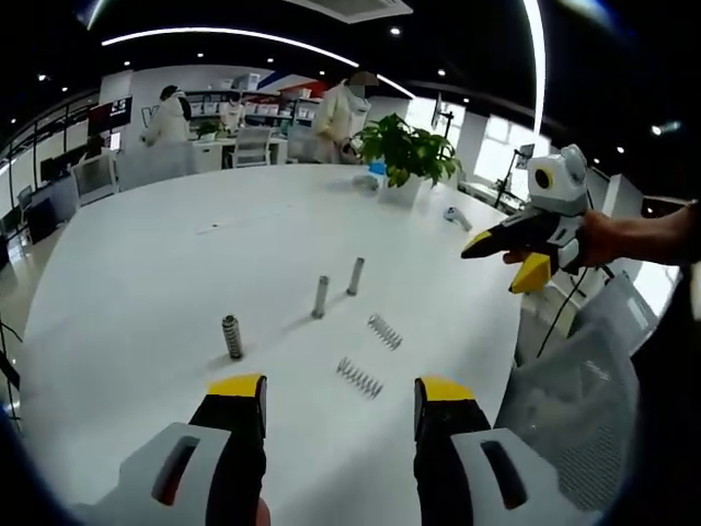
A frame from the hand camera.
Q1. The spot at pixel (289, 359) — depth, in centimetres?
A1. 23.2

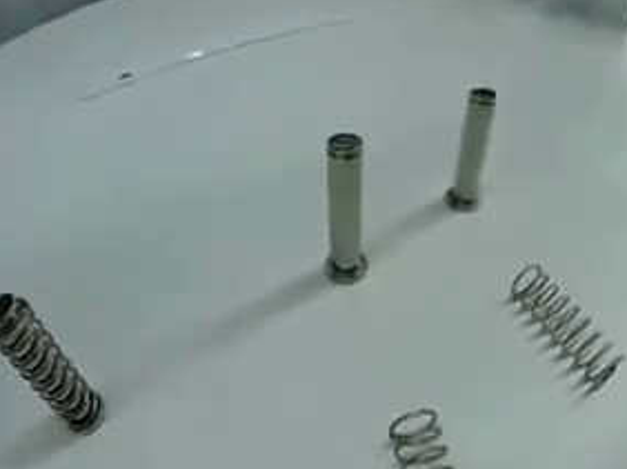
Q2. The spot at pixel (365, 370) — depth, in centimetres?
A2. 15.4

